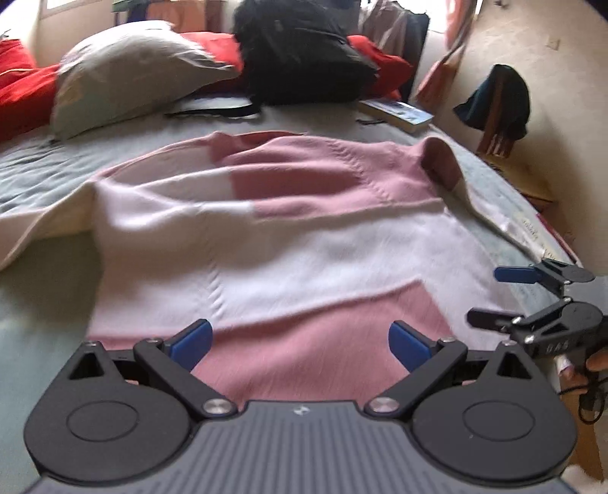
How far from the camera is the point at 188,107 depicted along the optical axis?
55.3 cm

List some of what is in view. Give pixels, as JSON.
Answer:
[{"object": "bed", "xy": [38, 304]}]

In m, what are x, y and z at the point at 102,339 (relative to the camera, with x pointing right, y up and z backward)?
(-0.146, -0.061, -0.164)

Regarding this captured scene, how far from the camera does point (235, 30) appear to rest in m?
0.560

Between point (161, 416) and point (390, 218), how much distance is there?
12.74 inches

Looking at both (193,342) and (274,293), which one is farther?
(274,293)

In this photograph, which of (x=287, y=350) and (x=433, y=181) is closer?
(x=287, y=350)

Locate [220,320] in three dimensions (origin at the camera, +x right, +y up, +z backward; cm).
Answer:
(-5.9, -4.8, -20.1)

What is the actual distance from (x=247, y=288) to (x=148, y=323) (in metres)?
0.086

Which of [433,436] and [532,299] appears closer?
[433,436]

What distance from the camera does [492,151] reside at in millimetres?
1150

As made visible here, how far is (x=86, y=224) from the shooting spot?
223 mm

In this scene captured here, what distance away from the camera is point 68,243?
0.219 metres

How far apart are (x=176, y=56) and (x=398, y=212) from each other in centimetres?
58.6

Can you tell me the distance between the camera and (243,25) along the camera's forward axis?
21.07 inches

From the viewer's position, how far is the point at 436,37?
1.521m

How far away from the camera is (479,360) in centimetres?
8.0

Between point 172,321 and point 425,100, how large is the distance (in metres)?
2.346
